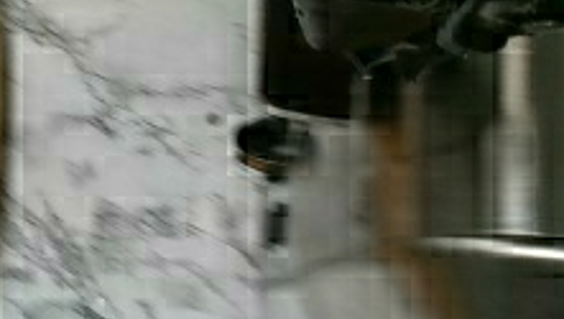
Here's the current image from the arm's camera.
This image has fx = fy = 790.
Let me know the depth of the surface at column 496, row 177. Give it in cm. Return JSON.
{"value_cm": 18.8}
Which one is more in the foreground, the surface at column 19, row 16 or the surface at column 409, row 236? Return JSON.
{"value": "surface at column 409, row 236"}
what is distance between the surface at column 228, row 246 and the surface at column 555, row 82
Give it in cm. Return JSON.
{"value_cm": 18.8}
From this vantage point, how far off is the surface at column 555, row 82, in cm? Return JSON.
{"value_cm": 18.9}
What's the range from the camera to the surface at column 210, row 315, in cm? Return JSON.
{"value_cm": 33.6}
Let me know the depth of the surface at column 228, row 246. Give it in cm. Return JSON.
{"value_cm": 34.5}
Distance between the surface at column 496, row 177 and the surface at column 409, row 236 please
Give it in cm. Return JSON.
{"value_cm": 2.6}
